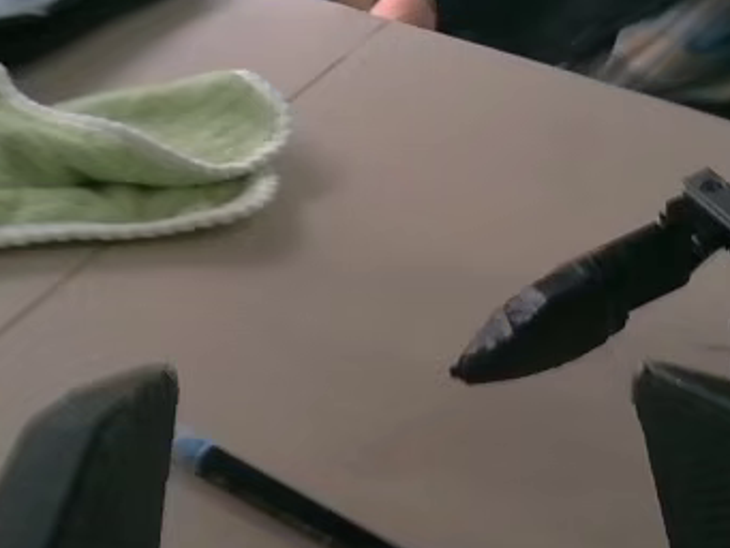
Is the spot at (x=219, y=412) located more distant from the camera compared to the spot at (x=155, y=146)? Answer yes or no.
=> no
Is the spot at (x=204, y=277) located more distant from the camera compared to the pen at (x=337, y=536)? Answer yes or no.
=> yes
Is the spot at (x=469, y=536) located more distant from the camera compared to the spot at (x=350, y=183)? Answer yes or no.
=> no
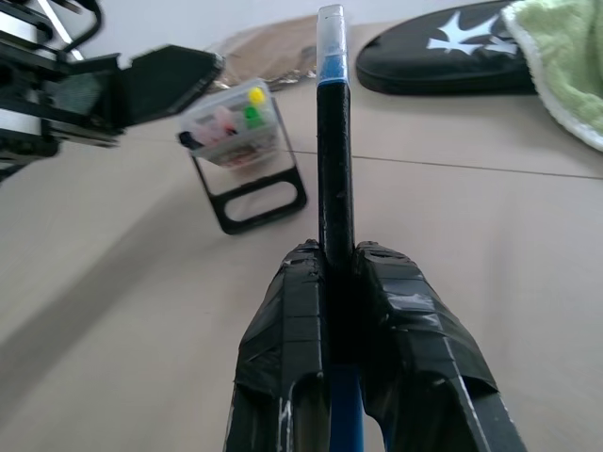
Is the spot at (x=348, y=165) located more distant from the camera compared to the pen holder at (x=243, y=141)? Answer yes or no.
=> no
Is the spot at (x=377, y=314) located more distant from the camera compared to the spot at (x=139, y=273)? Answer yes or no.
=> no
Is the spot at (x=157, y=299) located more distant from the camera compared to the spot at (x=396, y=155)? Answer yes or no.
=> no
